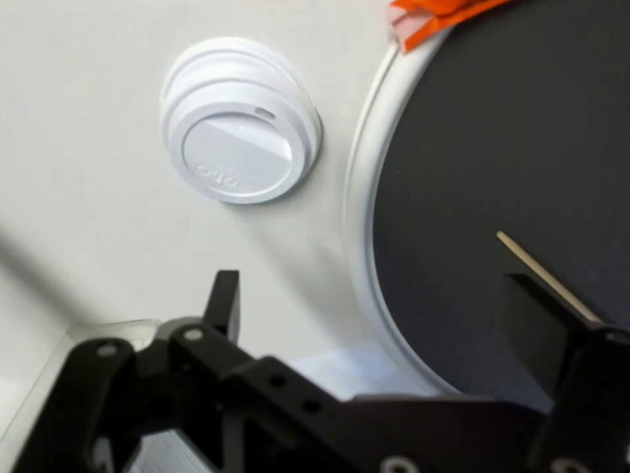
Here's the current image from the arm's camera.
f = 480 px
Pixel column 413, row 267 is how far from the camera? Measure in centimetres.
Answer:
31.3 cm
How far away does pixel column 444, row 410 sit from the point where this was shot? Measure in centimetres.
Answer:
9.5 cm
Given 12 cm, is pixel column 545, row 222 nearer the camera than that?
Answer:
no
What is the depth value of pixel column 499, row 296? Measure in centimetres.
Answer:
32.1 cm
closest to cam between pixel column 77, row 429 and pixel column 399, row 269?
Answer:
pixel column 77, row 429
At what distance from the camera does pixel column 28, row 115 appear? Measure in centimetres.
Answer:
28.7 cm
